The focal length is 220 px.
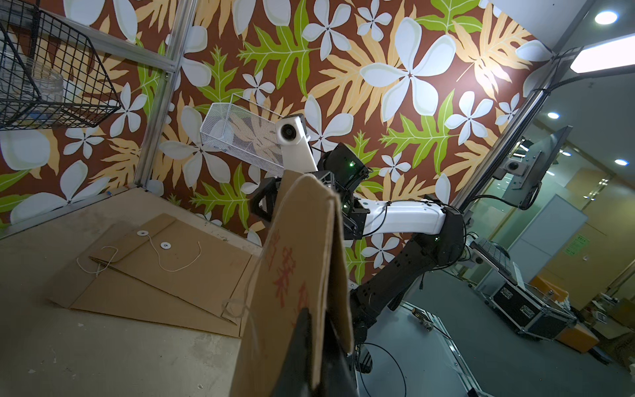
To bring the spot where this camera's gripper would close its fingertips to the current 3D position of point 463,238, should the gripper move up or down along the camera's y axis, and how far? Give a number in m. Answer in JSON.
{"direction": "down", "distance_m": 0.033}

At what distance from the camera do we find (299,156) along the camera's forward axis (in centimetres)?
31.6

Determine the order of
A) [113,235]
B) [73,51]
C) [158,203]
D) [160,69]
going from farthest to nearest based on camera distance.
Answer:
[158,203], [160,69], [113,235], [73,51]

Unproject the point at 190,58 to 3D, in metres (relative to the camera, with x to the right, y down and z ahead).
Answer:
(-0.391, -0.398, 0.693)

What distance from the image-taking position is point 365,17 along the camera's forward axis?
632 mm

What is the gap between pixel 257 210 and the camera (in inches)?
10.10

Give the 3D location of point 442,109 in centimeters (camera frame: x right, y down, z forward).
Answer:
(39.7, -25.3, 69.6)

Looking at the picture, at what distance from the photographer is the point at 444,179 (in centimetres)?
76.2

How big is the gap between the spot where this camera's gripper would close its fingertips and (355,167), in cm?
29.6

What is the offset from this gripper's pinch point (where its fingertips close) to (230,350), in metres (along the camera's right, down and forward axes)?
(-0.175, 0.249, 0.364)

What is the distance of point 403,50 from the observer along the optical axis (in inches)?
25.69

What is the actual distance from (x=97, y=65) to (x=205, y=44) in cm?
28.8

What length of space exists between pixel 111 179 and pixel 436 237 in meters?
0.919

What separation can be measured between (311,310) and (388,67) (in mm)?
746

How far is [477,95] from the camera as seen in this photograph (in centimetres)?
68.2

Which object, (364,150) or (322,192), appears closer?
(322,192)

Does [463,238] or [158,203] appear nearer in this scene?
[463,238]

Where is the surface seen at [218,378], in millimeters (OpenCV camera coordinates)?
(-178, 315, 406)

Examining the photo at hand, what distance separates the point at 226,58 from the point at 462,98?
2.420 ft

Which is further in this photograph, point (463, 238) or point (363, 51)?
point (363, 51)

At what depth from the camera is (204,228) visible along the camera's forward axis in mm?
738

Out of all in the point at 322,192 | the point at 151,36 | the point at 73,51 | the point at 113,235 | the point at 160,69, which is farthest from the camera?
the point at 160,69

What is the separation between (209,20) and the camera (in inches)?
26.04

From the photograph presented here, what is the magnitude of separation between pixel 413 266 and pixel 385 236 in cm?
33.2

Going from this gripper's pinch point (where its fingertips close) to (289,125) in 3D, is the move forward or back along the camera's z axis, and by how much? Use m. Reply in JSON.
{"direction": "forward", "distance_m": 0.205}

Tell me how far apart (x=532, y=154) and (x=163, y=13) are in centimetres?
113.9

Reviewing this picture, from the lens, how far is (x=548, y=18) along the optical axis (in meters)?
0.668
